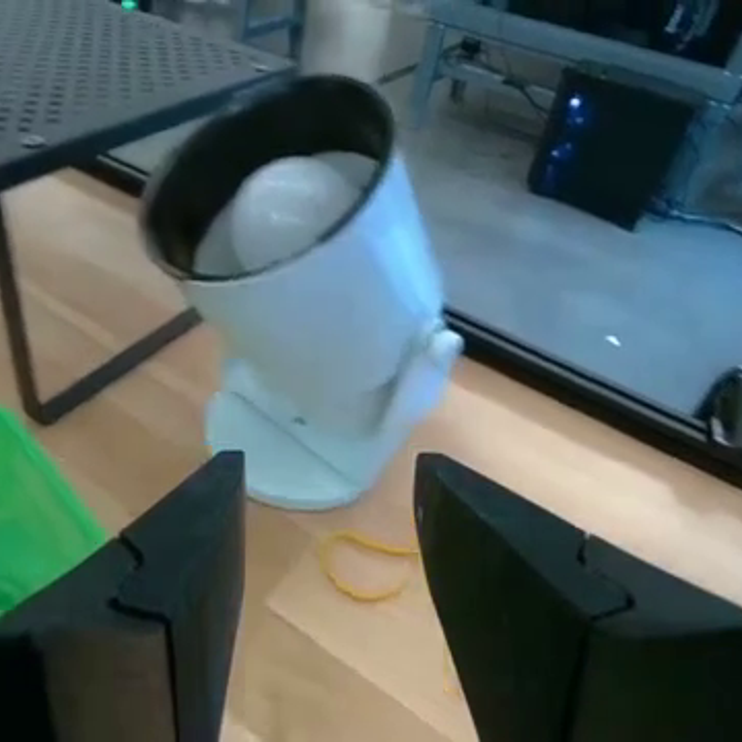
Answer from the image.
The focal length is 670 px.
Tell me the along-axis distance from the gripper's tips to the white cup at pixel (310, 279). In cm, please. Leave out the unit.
13.7
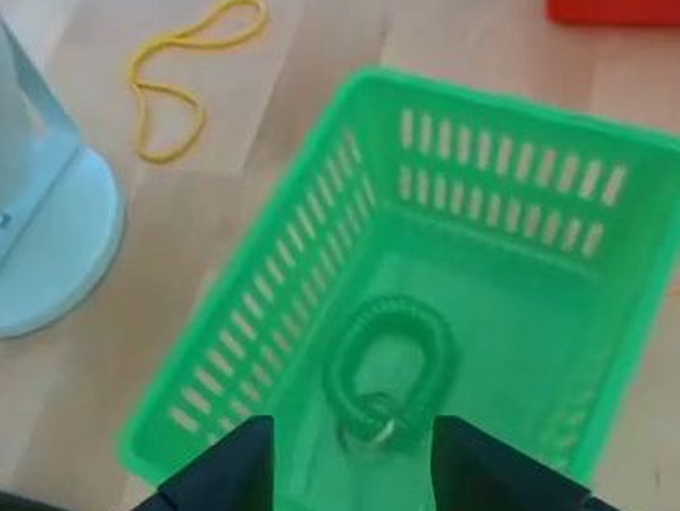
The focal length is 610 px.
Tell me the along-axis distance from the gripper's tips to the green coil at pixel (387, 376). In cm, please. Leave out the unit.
10.1
